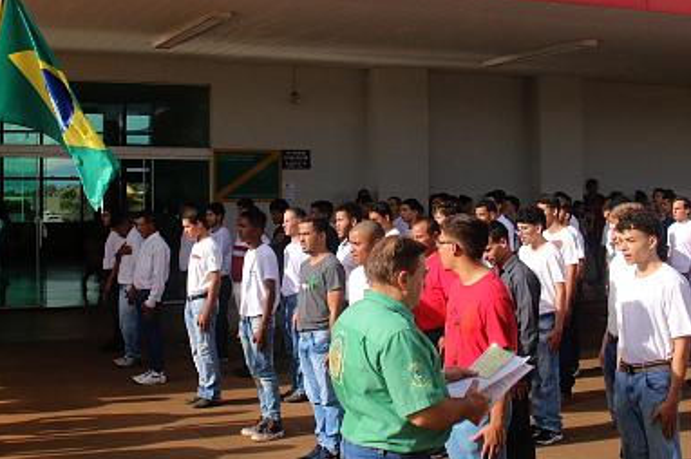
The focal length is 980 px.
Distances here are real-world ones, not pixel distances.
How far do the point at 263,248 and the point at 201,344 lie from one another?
1.27 meters

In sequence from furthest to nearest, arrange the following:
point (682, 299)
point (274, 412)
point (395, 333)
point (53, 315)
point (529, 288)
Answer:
point (53, 315) > point (274, 412) > point (529, 288) > point (682, 299) > point (395, 333)

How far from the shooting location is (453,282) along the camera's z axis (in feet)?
17.7

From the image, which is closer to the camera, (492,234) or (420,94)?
(492,234)

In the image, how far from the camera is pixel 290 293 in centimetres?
961

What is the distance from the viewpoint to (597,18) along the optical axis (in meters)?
11.6

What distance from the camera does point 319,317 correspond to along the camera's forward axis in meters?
7.14

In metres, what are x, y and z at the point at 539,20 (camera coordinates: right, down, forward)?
(2.36, -2.53, 11.77)

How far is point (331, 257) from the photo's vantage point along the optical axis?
717cm

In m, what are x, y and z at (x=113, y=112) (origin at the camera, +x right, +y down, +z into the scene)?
(-3.51, -1.77, 14.83)

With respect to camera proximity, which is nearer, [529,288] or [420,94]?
[529,288]

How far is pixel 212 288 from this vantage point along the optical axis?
8.65 meters

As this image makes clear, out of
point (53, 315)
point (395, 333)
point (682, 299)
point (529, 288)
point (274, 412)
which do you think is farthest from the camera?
point (53, 315)

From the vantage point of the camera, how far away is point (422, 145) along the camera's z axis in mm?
16102

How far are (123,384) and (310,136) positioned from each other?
6.69m

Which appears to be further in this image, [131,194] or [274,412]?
[131,194]

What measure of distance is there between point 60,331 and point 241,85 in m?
4.69

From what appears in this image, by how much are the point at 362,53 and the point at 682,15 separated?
16.2ft

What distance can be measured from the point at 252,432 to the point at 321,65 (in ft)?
29.7

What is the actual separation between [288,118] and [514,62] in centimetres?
372

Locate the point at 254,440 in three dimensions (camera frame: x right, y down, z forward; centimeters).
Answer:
(-71, 164, 779)

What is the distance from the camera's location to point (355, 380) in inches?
138

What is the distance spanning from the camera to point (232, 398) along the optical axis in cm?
944
